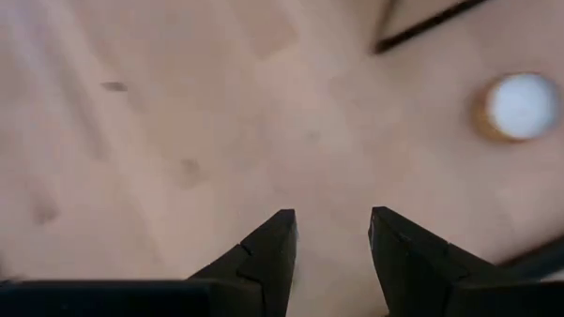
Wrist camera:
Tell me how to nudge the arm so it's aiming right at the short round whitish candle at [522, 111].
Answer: Right 17.2 centimetres and up 1.0 centimetres
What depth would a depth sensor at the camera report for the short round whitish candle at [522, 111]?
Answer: 25.1 centimetres
